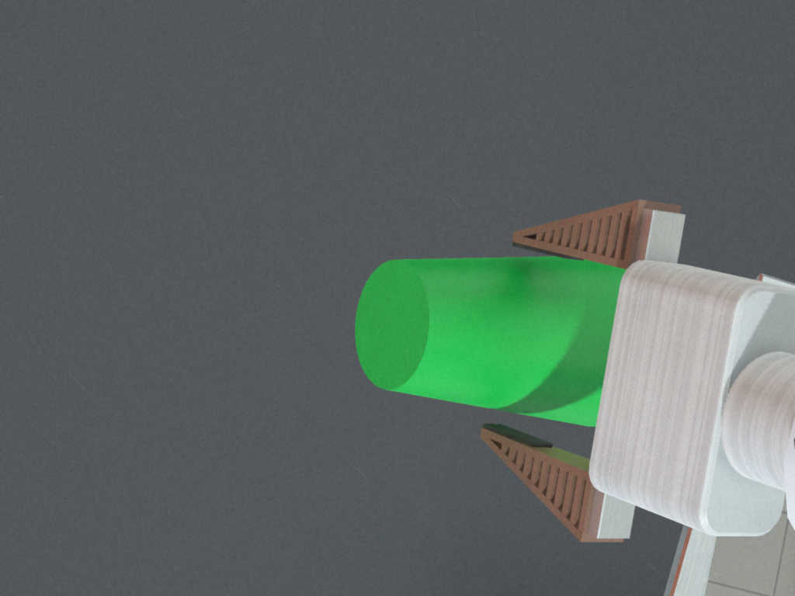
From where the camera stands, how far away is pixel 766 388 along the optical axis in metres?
0.552

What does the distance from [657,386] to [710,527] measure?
0.170 ft

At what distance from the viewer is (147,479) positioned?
1667 mm

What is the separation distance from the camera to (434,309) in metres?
0.651

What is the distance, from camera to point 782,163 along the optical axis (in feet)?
5.801

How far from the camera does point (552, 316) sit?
0.676 metres

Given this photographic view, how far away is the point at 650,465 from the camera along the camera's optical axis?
592 mm

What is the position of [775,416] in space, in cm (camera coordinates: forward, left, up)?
(54.4, -11.9, -3.7)

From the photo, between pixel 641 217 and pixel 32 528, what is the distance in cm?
114.7

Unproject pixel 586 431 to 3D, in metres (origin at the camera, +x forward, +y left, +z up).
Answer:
(1.688, -0.185, -0.131)

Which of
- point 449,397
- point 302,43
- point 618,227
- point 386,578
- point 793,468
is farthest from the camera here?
point 302,43

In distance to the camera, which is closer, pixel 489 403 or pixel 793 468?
pixel 793 468

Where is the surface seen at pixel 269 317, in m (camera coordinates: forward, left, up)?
(1.714, 0.127, -0.020)

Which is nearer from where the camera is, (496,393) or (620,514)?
(620,514)

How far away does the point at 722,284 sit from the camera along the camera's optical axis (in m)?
0.576

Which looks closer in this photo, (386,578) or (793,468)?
(793,468)

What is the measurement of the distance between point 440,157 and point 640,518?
41.5 centimetres

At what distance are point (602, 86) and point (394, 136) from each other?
224 mm

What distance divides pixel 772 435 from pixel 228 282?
1.215 m

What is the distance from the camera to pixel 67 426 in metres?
1.680

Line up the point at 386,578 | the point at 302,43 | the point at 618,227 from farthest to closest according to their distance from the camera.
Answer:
the point at 302,43 → the point at 386,578 → the point at 618,227

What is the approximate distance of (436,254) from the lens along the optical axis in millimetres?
1735

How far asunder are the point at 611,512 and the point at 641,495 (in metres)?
0.036
